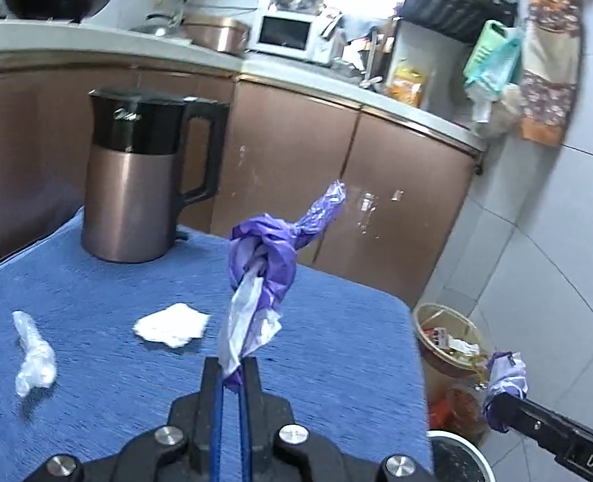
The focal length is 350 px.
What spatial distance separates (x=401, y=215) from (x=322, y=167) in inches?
12.98

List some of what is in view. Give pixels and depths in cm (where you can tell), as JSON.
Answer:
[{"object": "long knotted purple bag", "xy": [263, 261]}, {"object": "brown kettle", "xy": [140, 183], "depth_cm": 42.8}, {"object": "clear plastic scrap", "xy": [33, 355]}, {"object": "white tissue", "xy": [172, 326], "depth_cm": 34.8}]

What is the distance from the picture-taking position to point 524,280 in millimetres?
837

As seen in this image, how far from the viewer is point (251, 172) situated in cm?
129.3

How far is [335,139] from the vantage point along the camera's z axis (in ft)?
3.903

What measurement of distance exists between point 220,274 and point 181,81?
0.592 m

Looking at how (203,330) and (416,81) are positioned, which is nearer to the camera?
(203,330)

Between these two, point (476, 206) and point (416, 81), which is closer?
point (476, 206)

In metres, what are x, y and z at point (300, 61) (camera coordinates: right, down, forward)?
(0.056, -0.893, 1.580)

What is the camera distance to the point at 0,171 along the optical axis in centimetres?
37.3

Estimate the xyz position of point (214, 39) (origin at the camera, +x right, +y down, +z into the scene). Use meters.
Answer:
(-0.320, -0.910, 1.346)

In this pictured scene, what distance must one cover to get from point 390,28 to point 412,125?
69.8 centimetres

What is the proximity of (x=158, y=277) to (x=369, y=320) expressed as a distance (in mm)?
312

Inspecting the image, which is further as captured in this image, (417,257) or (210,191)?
(417,257)

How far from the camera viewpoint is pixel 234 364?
0.109 meters

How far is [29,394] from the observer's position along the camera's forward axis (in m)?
0.222

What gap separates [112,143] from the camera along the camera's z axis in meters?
0.394

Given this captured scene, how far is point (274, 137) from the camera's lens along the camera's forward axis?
122.8 centimetres
